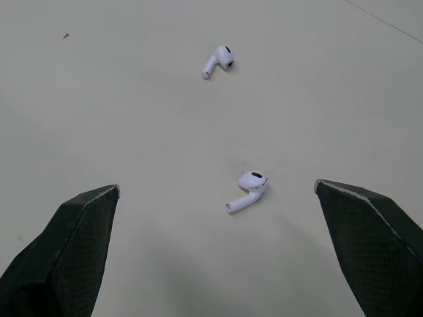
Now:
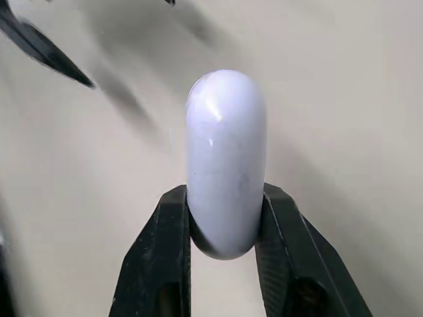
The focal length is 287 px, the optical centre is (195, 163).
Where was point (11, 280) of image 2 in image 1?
out of view
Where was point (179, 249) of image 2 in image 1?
on the gripper
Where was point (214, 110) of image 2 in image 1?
out of view
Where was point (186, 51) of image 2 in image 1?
out of view
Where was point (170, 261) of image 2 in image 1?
on the gripper
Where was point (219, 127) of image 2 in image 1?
out of view
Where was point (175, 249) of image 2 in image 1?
on the gripper
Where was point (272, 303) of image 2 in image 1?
on the gripper
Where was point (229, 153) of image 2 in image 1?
out of view
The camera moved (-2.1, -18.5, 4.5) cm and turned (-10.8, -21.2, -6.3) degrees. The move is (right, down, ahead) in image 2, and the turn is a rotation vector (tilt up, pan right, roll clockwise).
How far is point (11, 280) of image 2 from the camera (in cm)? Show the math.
Same point in image 1: out of view, so can't triangulate
Depth: about 21.7 cm
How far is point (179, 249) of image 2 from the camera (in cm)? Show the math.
Same point in image 1: it moves with the camera, so can't triangulate
Depth: about 6.2 cm
